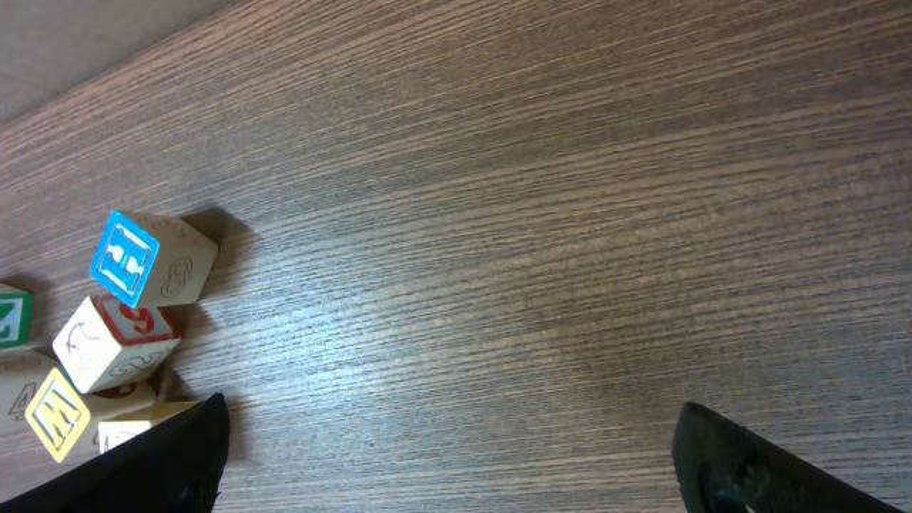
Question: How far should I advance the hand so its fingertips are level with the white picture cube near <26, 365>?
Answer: roughly 107 mm

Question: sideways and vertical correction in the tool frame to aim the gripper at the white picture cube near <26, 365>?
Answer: left 208 mm / down 70 mm

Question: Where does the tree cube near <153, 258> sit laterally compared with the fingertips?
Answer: left 116 mm

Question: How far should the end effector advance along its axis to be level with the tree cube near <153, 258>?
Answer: roughly 88 mm

